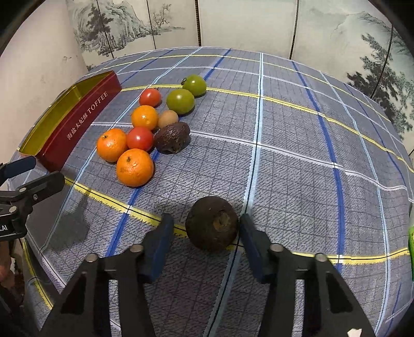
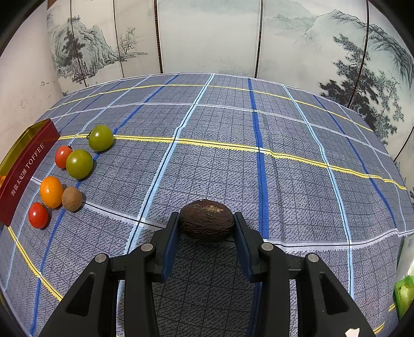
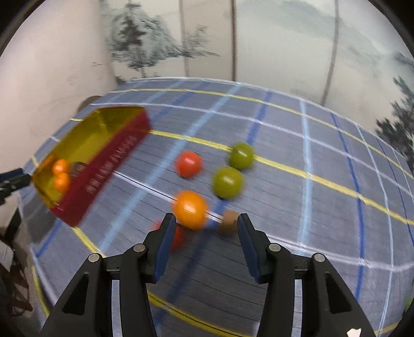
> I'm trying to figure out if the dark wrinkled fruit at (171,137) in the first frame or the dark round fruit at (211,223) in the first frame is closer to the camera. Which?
The dark round fruit.
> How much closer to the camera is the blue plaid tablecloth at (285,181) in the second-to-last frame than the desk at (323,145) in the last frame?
94 millimeters.
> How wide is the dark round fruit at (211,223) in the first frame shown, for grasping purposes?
Approx. 38 millimeters.
